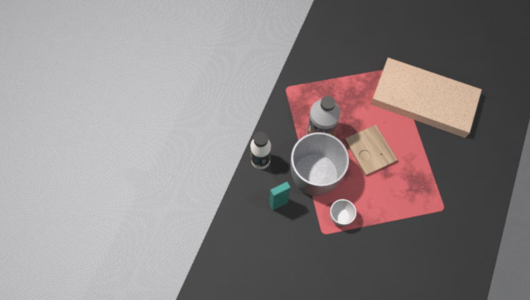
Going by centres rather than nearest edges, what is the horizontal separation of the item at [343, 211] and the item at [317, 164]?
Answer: 11.1 cm
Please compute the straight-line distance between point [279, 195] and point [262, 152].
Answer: 9.9 cm
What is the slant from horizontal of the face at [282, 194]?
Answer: 89°
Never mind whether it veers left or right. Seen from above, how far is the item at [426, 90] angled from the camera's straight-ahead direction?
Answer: 69°
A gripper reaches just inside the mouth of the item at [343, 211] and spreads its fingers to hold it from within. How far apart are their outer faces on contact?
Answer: 5.1 cm
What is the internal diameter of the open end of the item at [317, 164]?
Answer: 11.3 cm
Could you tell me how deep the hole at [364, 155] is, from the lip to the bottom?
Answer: 0.4 cm
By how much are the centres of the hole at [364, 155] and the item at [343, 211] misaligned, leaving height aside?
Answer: 15.4 cm
